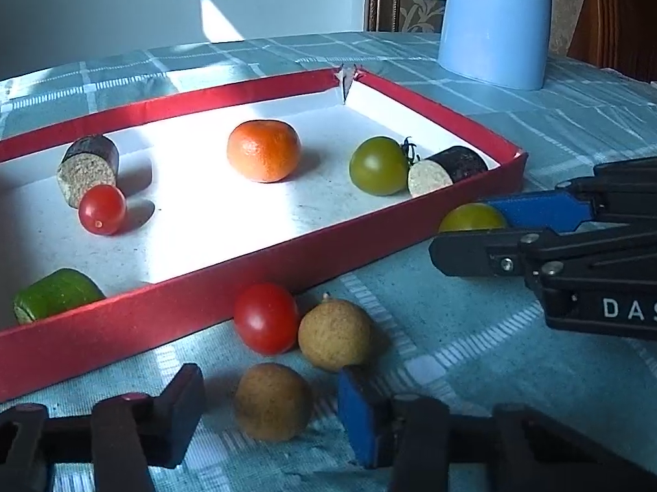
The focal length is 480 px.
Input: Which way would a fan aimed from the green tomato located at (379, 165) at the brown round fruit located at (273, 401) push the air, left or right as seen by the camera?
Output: left
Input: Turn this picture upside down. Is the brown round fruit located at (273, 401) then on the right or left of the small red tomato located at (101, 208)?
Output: left
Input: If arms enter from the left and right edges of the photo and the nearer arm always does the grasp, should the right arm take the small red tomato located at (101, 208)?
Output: no
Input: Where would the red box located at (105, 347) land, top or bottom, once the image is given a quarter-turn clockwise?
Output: top
